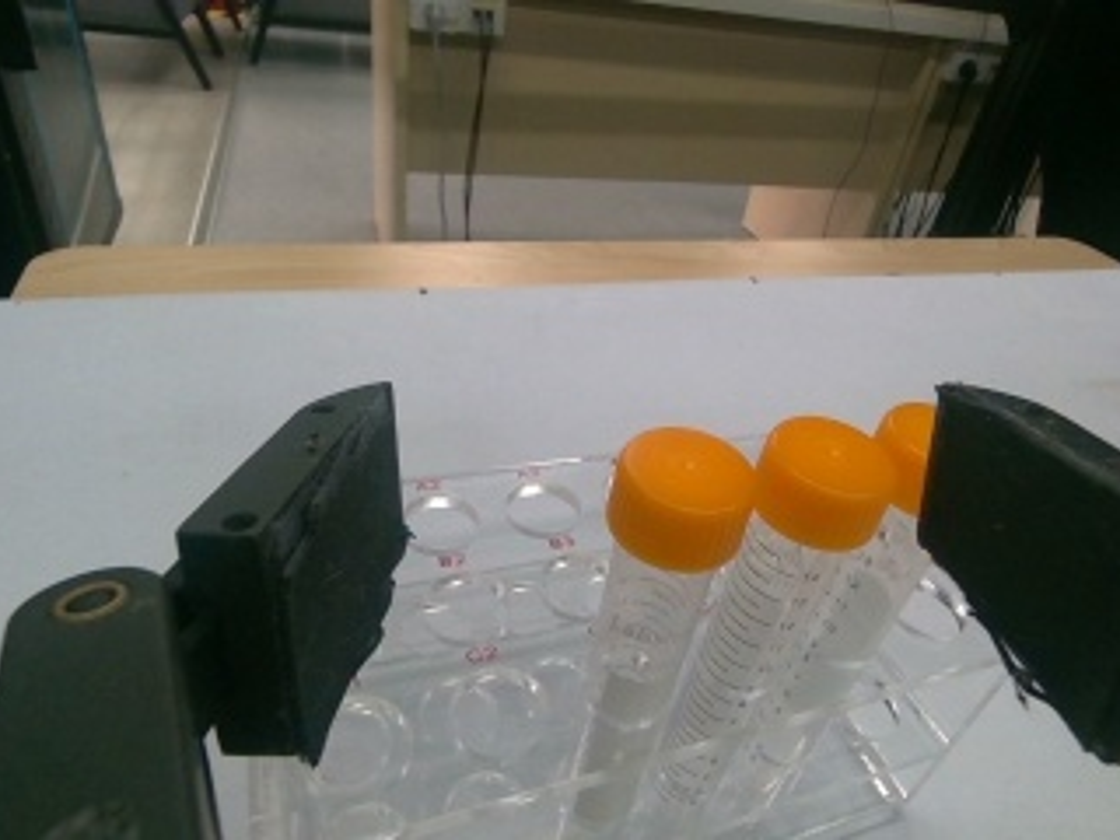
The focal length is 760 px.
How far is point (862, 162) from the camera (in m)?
1.727
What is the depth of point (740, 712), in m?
0.147
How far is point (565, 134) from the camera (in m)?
1.540
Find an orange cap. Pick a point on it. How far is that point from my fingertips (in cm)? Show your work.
Where the fingertips would meet: pixel (648, 469), depth ≈ 11.4 cm
Orange cap: pixel (680, 502), depth ≈ 10.5 cm
Ahead = object depth - fingertip depth = 10.5 - 11.4 = -0.9 cm
Right of the fingertips ≈ 0.4 cm
Down from the fingertips ≈ 0.4 cm
Straight-line distance = sqrt(ahead^2 + right^2 + down^2) = sqrt((-0.9)^2 + 0.4^2 + 0.4^2) = 1.1 cm
